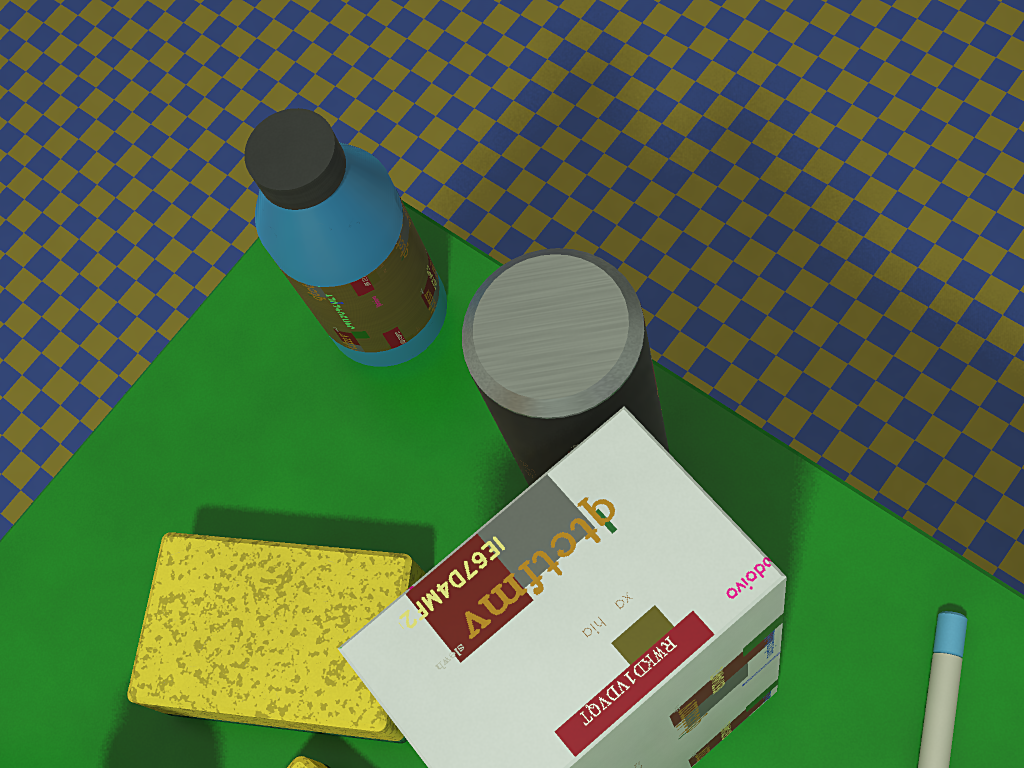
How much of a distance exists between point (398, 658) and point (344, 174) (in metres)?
0.19

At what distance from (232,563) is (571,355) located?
168 mm

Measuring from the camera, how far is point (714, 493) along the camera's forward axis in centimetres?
50.5

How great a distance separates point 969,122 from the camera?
1556 millimetres

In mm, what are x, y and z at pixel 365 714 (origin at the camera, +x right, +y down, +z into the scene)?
(-49, 110, 460)

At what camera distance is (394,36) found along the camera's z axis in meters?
1.73

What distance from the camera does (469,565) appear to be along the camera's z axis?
1.082ft

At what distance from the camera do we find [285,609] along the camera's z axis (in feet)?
1.57

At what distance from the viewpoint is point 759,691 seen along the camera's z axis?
44.2 centimetres

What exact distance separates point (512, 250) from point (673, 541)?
1284 mm

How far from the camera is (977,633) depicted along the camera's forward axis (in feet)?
1.55

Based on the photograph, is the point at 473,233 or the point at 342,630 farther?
the point at 473,233

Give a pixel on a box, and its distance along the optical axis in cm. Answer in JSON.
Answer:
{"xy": [584, 623], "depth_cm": 32.0}

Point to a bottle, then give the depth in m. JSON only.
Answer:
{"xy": [344, 239], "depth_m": 0.459}

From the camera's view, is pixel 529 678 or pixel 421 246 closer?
pixel 529 678

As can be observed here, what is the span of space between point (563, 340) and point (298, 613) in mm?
154

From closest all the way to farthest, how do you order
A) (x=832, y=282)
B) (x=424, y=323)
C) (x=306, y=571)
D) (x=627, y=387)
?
1. (x=627, y=387)
2. (x=306, y=571)
3. (x=424, y=323)
4. (x=832, y=282)

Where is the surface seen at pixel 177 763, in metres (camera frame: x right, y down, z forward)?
(-0.122, 0.138, 0.502)

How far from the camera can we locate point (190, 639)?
47.9cm
